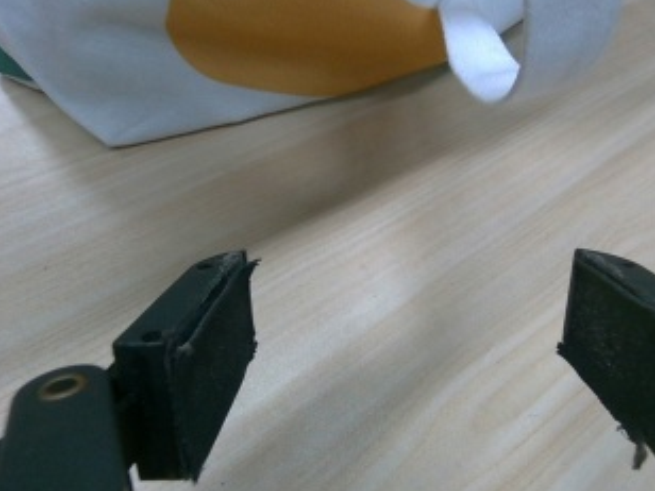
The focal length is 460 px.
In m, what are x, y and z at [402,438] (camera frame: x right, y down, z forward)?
(0.022, 0.055, 0.129)

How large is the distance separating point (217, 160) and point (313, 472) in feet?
0.38

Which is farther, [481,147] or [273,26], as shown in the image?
[481,147]

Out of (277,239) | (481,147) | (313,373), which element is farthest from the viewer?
(481,147)

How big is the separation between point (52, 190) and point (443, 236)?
13.9 cm

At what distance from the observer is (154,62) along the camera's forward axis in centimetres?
16.0

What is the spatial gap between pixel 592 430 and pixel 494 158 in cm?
11.4

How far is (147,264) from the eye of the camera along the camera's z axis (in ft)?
0.51

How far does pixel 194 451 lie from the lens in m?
0.07

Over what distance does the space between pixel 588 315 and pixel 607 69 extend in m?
0.22

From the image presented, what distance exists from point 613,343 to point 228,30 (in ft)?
0.46

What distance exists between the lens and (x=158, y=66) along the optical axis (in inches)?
6.34

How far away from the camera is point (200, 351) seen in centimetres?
7.5

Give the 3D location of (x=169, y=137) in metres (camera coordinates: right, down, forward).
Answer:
(-0.061, -0.042, 0.187)

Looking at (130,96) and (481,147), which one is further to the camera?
(481,147)

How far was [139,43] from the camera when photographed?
0.15 metres

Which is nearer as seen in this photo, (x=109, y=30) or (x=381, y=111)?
(x=109, y=30)

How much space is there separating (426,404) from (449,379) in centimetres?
1.1

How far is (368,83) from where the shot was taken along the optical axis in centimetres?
20.3

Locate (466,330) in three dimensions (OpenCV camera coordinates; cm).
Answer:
(4.6, 2.8, 14.9)

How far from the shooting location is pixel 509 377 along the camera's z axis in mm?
141

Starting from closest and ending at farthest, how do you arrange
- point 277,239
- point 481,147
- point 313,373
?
point 313,373
point 277,239
point 481,147

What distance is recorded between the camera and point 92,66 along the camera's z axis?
157 mm
